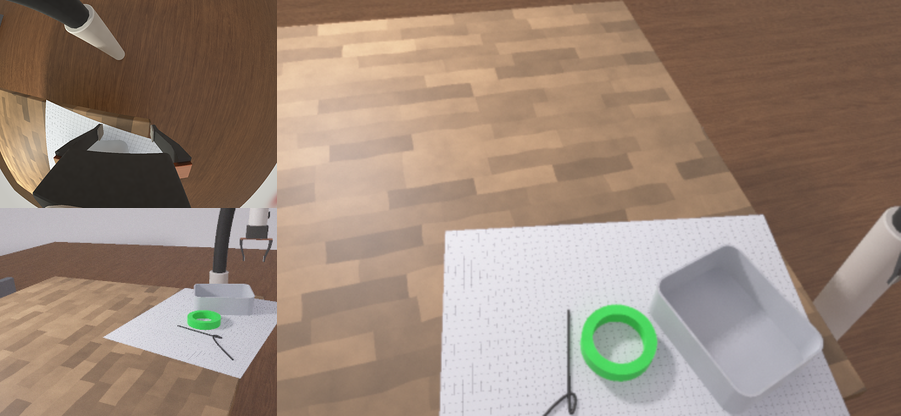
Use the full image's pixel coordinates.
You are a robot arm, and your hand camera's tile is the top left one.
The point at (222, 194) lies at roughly 1375 mm from the camera.
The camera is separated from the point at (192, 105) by 935 mm.
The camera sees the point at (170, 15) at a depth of 749 mm.
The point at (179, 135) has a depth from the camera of 1005 mm.
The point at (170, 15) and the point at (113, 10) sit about 479 mm from each other.
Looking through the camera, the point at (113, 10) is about 740 mm away.
